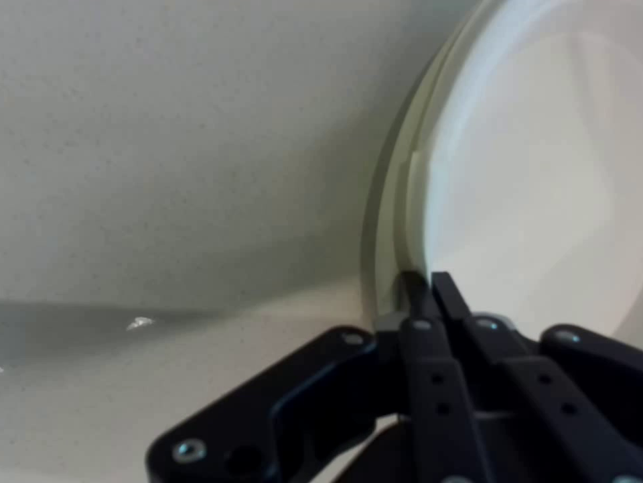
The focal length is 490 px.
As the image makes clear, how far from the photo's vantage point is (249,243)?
0.548ft

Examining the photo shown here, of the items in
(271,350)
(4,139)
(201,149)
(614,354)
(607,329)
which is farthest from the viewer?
(607,329)

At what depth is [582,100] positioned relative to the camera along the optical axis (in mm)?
207

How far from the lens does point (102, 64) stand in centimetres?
13.8

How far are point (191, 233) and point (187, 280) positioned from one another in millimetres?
15

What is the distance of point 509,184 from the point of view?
20.4 cm

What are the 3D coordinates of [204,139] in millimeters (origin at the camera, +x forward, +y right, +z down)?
(154, -36, -32)

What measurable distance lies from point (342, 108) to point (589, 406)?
0.397ft

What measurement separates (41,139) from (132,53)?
3.4 cm

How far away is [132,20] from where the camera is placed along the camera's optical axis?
0.456 feet

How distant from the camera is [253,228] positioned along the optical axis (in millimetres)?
166

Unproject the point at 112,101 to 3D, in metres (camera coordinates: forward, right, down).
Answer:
(0.141, -0.059, -0.039)

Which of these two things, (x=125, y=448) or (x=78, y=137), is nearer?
(x=78, y=137)

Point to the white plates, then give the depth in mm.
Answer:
(551,175), 212 mm

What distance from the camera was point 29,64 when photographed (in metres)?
0.13

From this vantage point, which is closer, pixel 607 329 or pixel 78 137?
pixel 78 137

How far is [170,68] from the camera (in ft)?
0.48

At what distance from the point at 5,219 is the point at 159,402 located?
73 millimetres
